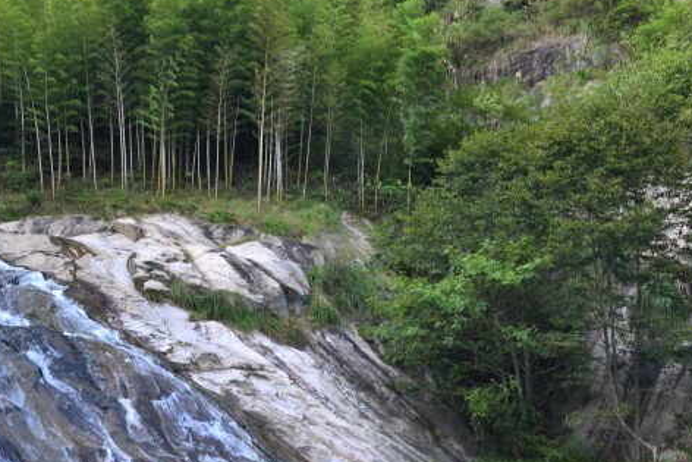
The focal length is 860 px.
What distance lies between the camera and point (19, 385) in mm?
15609

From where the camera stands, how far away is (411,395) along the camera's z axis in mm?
23230

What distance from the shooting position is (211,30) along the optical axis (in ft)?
96.3

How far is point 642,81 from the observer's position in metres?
28.8

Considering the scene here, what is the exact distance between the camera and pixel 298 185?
1279 inches

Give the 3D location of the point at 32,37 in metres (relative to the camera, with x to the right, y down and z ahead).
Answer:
(-10.49, -6.49, 28.21)

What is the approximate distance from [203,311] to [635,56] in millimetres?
21607

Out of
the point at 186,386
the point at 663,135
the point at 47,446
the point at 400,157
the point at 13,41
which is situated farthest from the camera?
the point at 400,157

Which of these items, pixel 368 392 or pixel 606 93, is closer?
pixel 368 392

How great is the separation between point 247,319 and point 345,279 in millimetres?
4616

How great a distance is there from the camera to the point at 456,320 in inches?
826

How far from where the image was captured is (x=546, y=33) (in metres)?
40.7

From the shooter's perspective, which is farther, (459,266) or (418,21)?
(418,21)

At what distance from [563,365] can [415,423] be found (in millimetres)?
4337

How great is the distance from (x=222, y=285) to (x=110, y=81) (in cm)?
1004

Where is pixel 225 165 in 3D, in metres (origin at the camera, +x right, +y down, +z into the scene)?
(-4.66, -2.54, 32.85)

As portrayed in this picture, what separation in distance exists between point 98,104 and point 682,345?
19.7m

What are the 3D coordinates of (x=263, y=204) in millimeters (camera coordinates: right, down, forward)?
(-2873, -913, 29621)

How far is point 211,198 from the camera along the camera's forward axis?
29192 mm

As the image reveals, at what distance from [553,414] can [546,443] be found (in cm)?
271

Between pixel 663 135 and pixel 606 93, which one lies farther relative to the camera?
pixel 606 93

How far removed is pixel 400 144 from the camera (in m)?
33.6

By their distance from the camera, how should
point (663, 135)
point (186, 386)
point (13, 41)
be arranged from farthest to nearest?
1. point (13, 41)
2. point (663, 135)
3. point (186, 386)
